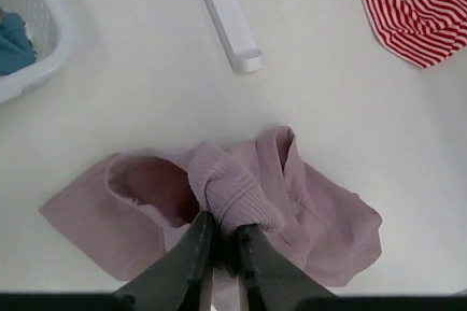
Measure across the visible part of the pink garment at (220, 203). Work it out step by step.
True span ≈ 30.9 cm
Edges: (52, 198), (370, 208)
Apparent span = √((370 − 52)² + (208 − 198)²) = 318 px
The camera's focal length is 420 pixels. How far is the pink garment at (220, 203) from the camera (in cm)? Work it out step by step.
Distance from the camera = focal length × true span / apparent span = 420 × 30.9 / 318 = 40.8 cm
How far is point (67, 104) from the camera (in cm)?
42.0
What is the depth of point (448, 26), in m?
0.532
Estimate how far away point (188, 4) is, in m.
0.473
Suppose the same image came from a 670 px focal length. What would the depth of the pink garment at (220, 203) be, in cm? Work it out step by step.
Distance from the camera = focal length × true span / apparent span = 670 × 30.9 / 318 = 65.1 cm
